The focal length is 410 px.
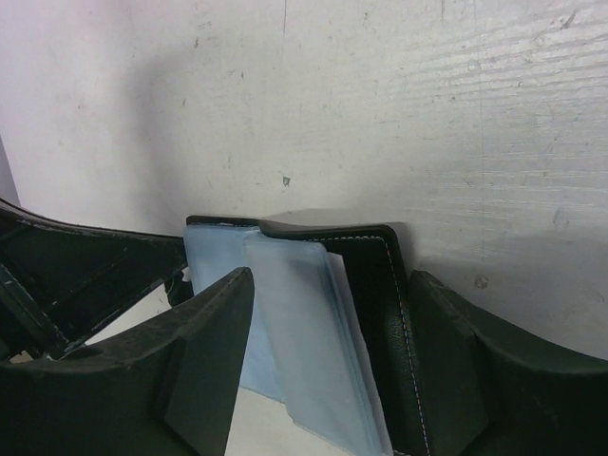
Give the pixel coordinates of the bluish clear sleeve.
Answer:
(309,323)

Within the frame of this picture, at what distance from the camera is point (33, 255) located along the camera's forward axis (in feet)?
0.692

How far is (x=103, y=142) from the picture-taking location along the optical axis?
324mm

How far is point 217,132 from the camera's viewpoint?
0.215 m

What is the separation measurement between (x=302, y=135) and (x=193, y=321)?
3.95 inches

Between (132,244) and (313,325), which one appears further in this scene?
(132,244)

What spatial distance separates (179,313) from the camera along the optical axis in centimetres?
10.1

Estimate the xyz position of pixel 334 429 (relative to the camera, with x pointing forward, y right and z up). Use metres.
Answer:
(0.178, 0.014, -0.088)

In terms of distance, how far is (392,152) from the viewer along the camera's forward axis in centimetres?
14.2

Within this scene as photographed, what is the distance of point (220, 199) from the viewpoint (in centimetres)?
22.8

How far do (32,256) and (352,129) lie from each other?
0.169m

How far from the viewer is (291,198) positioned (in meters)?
0.187

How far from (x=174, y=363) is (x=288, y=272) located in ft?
0.313

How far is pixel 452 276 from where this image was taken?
0.451 ft

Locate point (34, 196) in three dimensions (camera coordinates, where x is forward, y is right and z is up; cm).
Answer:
(51.2, -31.8, 3.8)

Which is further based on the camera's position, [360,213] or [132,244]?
[132,244]

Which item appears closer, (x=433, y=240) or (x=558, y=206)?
(x=558, y=206)

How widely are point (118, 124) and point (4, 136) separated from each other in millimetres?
347
